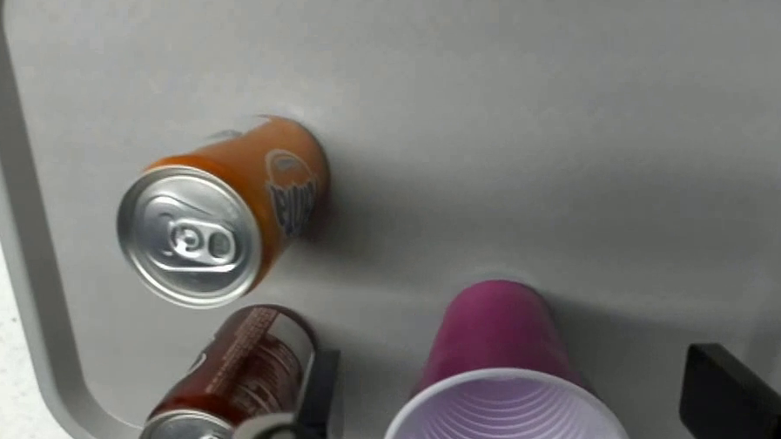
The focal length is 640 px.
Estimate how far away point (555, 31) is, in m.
0.28
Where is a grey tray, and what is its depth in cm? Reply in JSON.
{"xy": [598, 145], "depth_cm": 29.5}
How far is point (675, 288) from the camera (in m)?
0.32
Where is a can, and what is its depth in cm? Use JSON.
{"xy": [218, 205], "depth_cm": 22.2}
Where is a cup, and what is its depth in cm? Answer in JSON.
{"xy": [505, 437], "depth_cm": 29.9}
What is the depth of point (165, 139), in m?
0.32
